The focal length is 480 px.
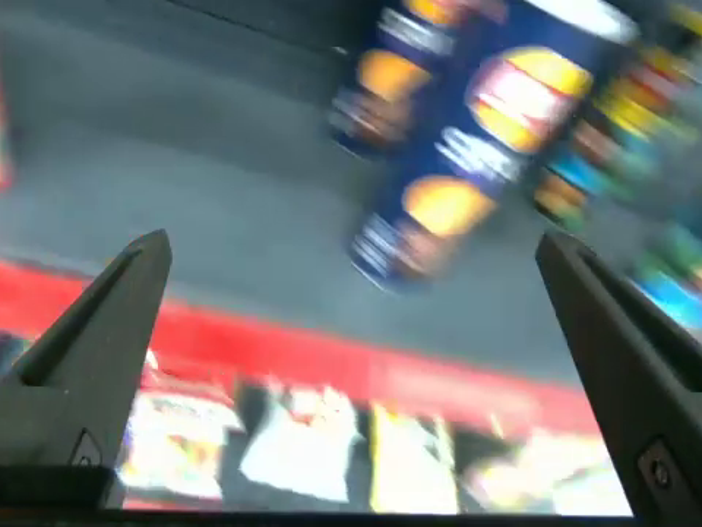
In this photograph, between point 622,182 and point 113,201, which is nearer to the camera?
point 113,201

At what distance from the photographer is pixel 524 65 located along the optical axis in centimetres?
24.5

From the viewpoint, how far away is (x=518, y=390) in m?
0.355

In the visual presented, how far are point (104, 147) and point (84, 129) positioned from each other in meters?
0.024

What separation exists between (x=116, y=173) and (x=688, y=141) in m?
0.611

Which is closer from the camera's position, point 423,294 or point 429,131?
point 429,131

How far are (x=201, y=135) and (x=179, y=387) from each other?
385mm

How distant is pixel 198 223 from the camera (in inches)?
13.22

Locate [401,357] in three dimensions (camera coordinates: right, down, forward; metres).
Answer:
(0.034, 0.063, 0.327)

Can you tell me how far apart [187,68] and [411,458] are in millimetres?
641

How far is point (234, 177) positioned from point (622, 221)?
1.612ft

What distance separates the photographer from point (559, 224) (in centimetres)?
54.3

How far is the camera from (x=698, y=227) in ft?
1.239

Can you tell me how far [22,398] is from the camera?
69mm

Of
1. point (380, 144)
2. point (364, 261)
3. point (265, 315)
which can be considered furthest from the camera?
point (380, 144)

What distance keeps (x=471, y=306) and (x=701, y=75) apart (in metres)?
0.266

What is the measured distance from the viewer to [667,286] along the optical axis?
1.302 feet

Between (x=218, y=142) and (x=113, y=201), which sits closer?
(x=113, y=201)

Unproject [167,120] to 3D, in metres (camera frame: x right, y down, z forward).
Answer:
(-0.155, -0.121, 0.402)

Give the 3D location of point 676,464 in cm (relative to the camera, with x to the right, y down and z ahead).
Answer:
(5.0, 3.1, 7.8)

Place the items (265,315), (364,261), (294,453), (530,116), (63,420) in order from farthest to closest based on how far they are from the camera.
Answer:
(294,453) > (364,261) > (265,315) > (530,116) > (63,420)

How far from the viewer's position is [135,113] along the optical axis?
0.391m

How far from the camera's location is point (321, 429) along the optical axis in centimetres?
71.0
